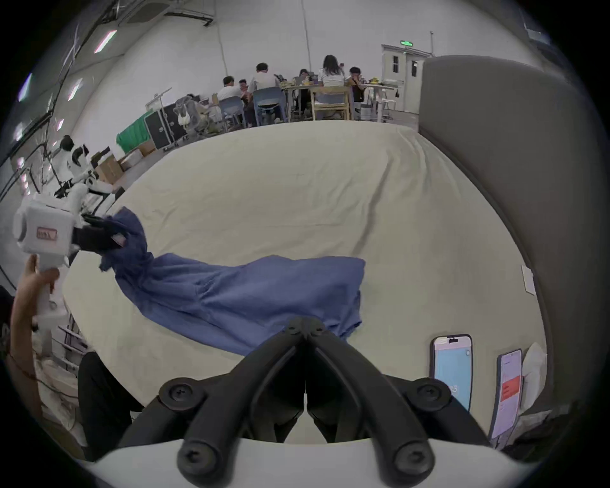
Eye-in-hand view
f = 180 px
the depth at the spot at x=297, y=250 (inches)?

13.4

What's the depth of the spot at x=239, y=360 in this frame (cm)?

21.8

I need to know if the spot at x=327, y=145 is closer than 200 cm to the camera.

yes

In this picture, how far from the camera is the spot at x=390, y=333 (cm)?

22.3

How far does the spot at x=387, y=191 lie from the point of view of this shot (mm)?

432

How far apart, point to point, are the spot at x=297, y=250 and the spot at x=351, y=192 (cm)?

22.2

